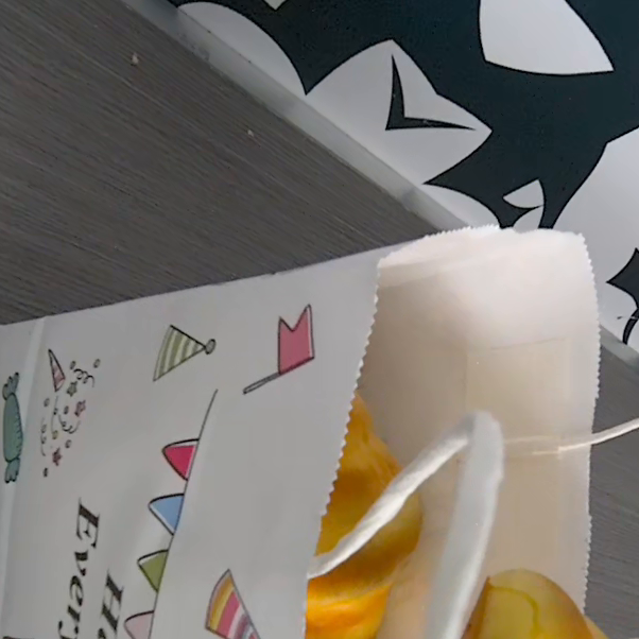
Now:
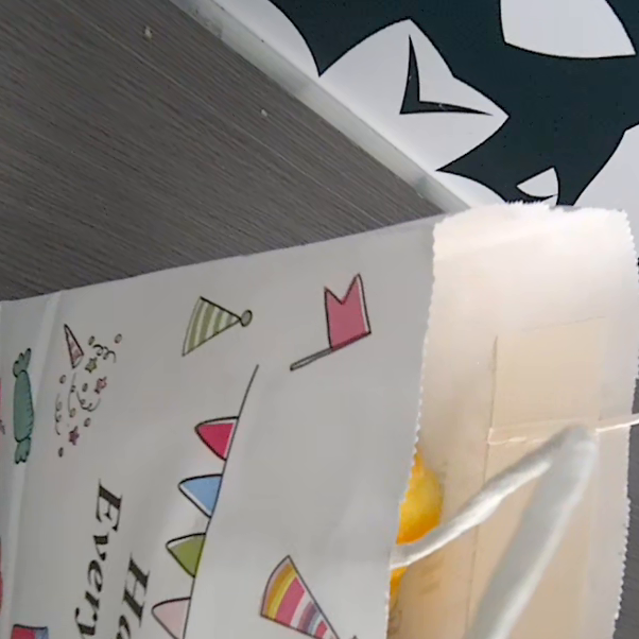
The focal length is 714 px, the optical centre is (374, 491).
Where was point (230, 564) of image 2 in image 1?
[185, 578]
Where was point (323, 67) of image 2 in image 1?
[308, 86]
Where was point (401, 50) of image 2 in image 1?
[385, 69]
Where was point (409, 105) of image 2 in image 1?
[394, 121]
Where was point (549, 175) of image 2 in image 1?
[533, 187]
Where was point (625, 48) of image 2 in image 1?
[603, 64]
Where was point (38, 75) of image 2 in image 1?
[28, 104]
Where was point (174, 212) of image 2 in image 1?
[163, 233]
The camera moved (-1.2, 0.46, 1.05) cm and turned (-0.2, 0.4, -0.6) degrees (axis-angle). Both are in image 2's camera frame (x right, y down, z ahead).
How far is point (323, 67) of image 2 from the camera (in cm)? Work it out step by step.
In image 1: (308, 86)
Lens distortion: small, but non-square pixels can throw off triangulation
Estimated depth ≈ 51.0 cm
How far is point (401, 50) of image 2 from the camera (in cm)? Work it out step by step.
In image 1: (385, 69)
Lens distortion: small, but non-square pixels can throw off triangulation
Estimated depth ≈ 48.9 cm
